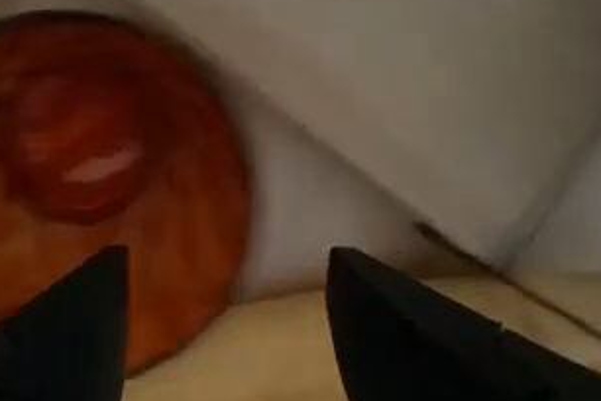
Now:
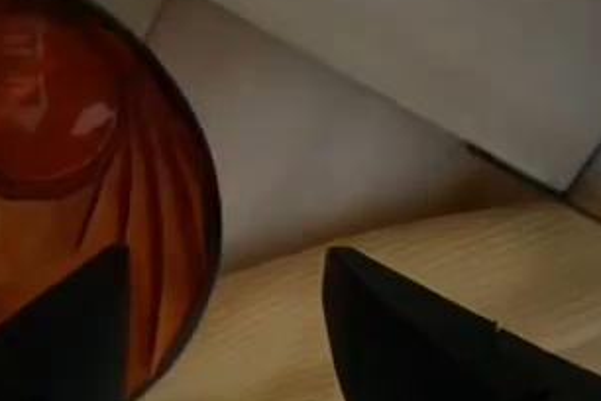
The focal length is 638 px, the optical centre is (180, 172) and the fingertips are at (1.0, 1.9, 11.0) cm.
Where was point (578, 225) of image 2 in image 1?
[506, 293]
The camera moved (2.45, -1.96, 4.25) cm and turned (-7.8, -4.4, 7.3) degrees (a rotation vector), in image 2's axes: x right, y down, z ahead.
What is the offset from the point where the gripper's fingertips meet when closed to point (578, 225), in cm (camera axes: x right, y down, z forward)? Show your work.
In image 1: (506, 293)
Lens distortion: small
With the camera's turn undone = (506, 293) rotated by (7.8, 4.4, -7.3) degrees = (574, 162)
Disparity in y = 162 − 225 = -63 px
Pixels from centre = 162 − 172 = -10 px
Depth = (focal length × move down − pixels from centre × move ahead) ÷ disparity = (638 × (-1.96) − (-10) × 4.25) ÷ (-63) = (-1250.48 − (-42.5)) ÷ (-63) = -1207.98 ÷ (-63) = 19.2 cm
Right of the camera = (x − centre x) × depth ÷ focal length = (578 − 180) × 19.2 ÷ 638 = 12.0 cm
Down from the camera = (y − centre y) × depth ÷ focal length = (225 − 172) × 19.2 ÷ 638 = 1.6 cm
Offset = (right, down, depth) − fingertips = (12.0, 1.6, 19.2) − (1.0, 1.9, 11.0) = (11.0, -0.3, 8.2) cm
Would closing now pinch that exact spot? no
